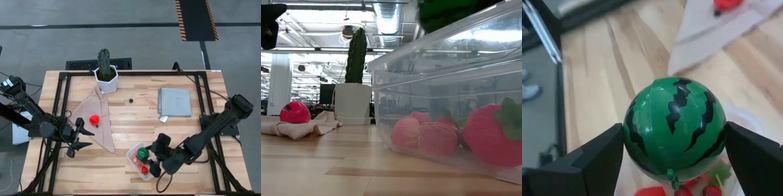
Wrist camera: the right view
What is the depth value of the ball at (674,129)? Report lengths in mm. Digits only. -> 84
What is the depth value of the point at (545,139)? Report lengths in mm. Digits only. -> 340
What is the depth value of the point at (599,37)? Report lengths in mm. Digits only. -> 473
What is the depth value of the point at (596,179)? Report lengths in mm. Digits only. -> 68
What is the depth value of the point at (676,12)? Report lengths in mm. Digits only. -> 434
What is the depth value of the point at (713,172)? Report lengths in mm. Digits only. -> 214
